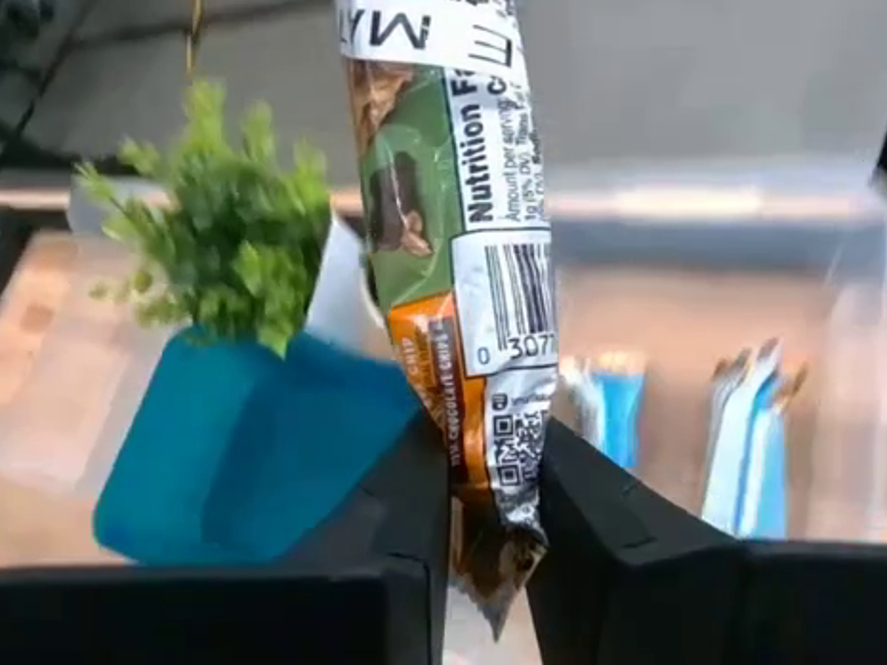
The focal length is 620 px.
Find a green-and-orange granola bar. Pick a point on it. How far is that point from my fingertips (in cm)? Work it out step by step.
Where the fingertips would meet: pixel (477, 429), depth ~ 10.9 cm
Green-and-orange granola bar: pixel (447, 246), depth ~ 8.0 cm
Forward = object depth - fingertip depth = 8.0 - 10.9 = -2.9 cm
Right of the fingertips ~ -0.7 cm
Down from the fingertips ~ -2.8 cm
Straight-line distance = sqrt(forward**2 + right**2 + down**2) = sqrt((-2.9)**2 + (-0.7)**2 + (-2.8)**2) = 4.1 cm
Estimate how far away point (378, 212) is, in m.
0.084
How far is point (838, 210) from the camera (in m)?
0.256
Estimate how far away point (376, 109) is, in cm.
8.3
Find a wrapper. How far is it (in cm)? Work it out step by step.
Location: (491, 479)
Edge pixels: (378, 311), (552, 289)
Apparent span = sqrt((552 - 378)**2 + (311 - 289)**2) = 175 px
Physical span ~ 2.3 cm
Depth = focal length * physical span / apparent span = 620 * 2.3 / 175 = 8.1 cm
